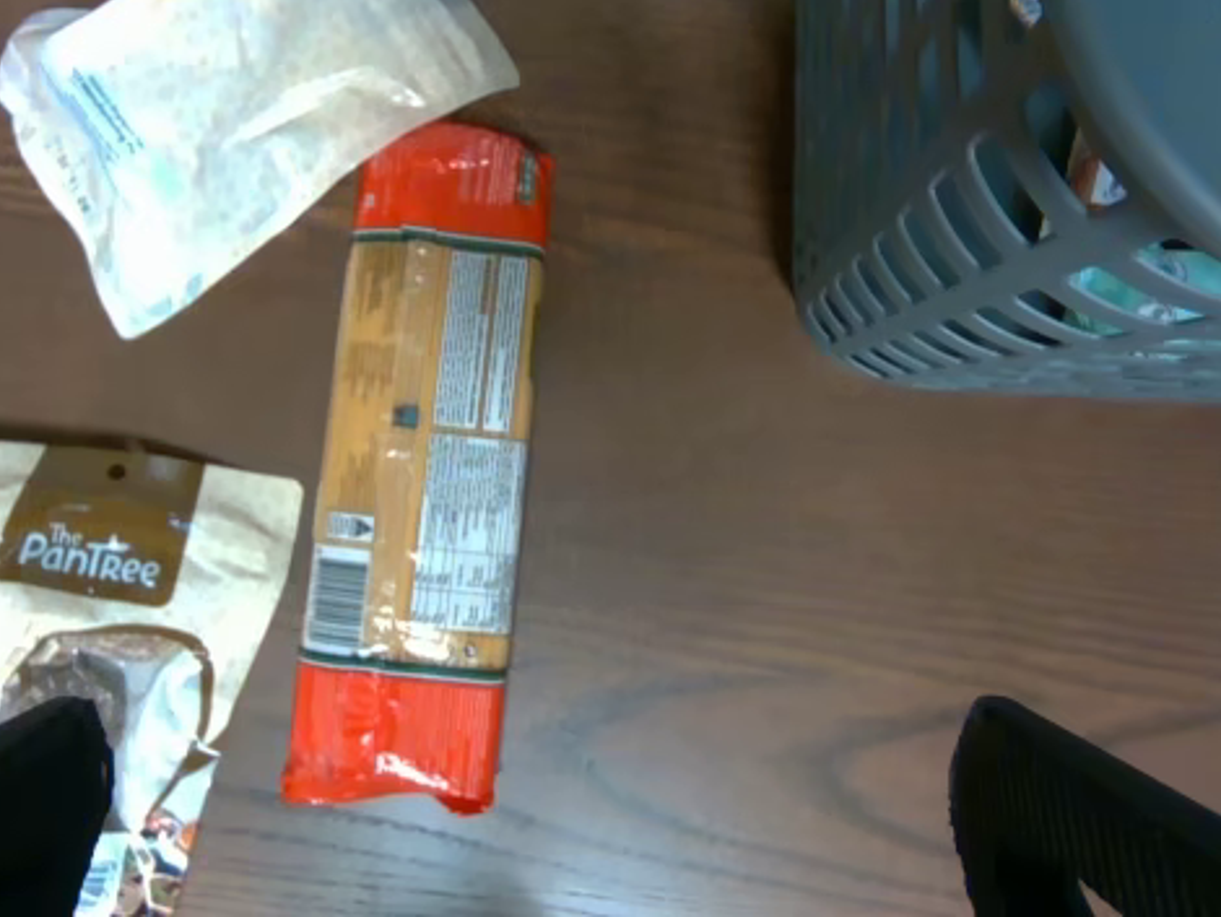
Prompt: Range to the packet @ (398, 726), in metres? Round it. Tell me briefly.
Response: In camera coordinates, the packet @ (398, 726) has a depth of 0.34 m.

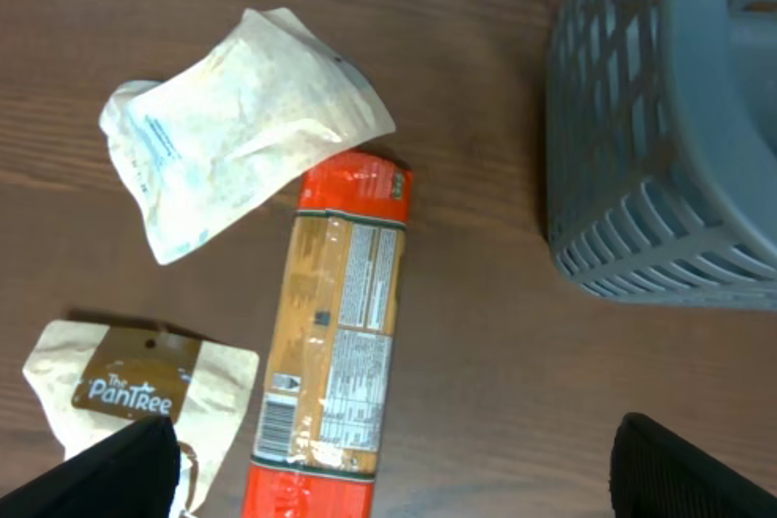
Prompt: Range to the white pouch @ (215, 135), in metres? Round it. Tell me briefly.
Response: In camera coordinates, the white pouch @ (215, 135) has a depth of 0.39 m.

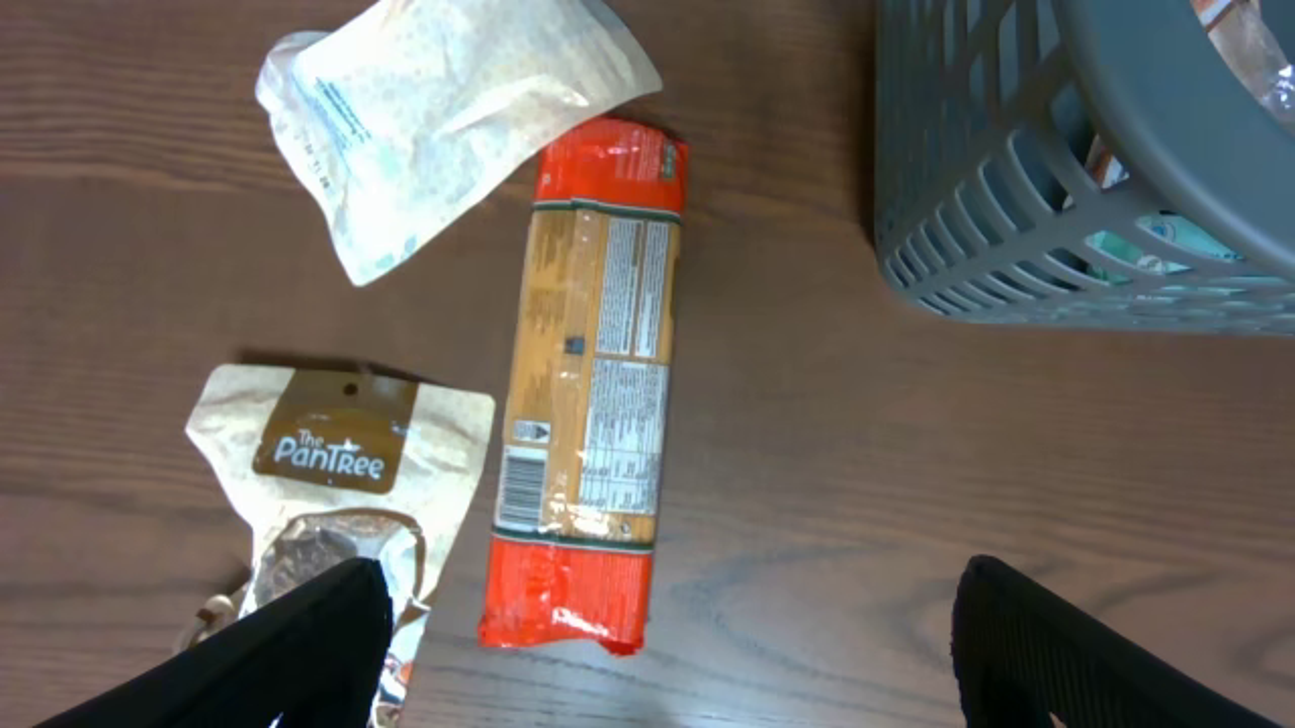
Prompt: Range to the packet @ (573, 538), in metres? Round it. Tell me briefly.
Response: In camera coordinates, the packet @ (573, 538) has a depth of 0.34 m.

